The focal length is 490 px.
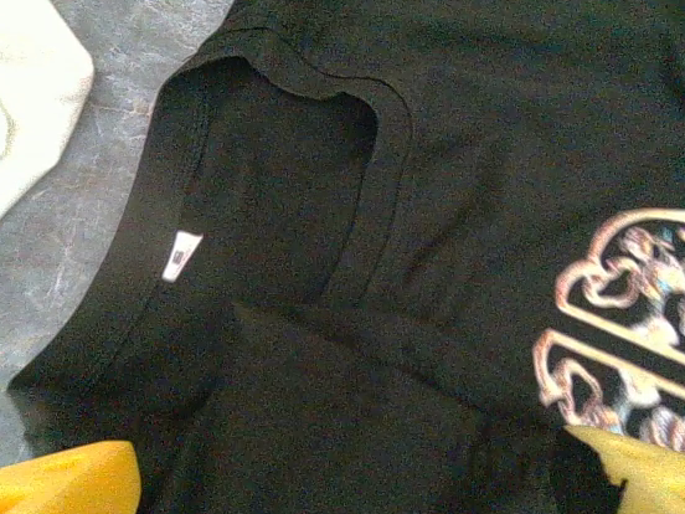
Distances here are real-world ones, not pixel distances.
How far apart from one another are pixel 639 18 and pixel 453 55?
0.289 ft

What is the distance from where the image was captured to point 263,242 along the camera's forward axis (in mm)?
193

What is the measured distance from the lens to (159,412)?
0.583 ft

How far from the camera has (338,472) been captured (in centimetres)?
18.0

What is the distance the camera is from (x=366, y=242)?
0.195 metres

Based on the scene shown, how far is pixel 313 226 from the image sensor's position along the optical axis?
195 millimetres

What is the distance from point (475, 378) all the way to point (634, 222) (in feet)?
0.311

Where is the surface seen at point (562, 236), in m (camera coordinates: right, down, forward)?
(0.091, -0.008, 0.202)

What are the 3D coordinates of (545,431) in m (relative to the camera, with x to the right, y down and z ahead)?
(0.077, 0.066, 0.184)

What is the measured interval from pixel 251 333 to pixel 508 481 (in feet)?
0.356

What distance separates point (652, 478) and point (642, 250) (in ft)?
0.525

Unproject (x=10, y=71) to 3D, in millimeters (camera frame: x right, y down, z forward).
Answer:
(-120, -67, 175)

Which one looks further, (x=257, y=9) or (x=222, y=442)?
(x=257, y=9)

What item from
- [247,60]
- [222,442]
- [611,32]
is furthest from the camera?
[611,32]

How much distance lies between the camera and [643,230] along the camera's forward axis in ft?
0.671

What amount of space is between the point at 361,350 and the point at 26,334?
0.419ft

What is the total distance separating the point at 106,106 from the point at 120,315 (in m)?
0.086

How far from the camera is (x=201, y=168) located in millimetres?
196

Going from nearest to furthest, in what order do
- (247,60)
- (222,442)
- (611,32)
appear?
(222,442), (247,60), (611,32)

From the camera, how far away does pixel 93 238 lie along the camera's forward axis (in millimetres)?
189

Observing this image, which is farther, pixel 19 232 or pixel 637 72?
pixel 637 72

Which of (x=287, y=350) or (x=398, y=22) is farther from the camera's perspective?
(x=398, y=22)

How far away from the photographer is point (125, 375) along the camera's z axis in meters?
0.179
